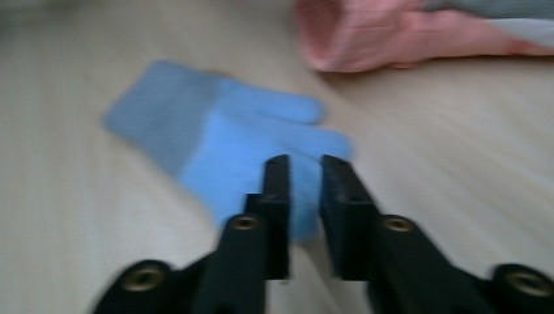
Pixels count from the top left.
what's the real distance the point at (180, 39) to the point at (82, 192)
I need it in mm.

About 123 millimeters

Who's closer to the camera, the point at (180, 39) or the point at (254, 157)?

The point at (254, 157)

Please determine whether the point at (520, 149) is closer to the camera than the point at (82, 192).

Yes

Would you say the point at (275, 128) lies more than 300 millimeters from where the camera is?

No

Range to the point at (20, 118)? I need it in mm.

About 190 millimeters

Range to the point at (187, 130)? I need it in mm.

About 153 millimeters

How distant is the point at (275, 128) from the point at (254, 157)? I need it in mm.

About 23 millimeters

